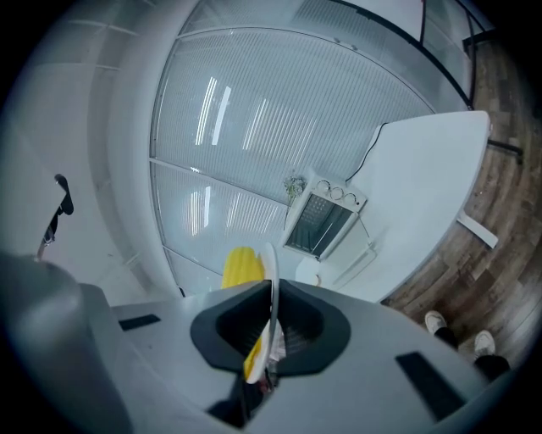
The distance between the camera and the point at x=371, y=147 comes out to 52.1cm.
The camera depth at the point at x=349, y=264 is 38.9cm.
Measured from the camera, the closer of the point at x=313, y=190 and the point at x=209, y=198 is the point at x=313, y=190.
Comparing the point at x=168, y=283 with the point at x=213, y=231, the object at greater depth is the point at x=168, y=283.
The camera depth at the point at x=188, y=216 is 109.2cm.
As the crow flies, the point at x=313, y=190 to the point at x=371, y=147 is 43.3cm.
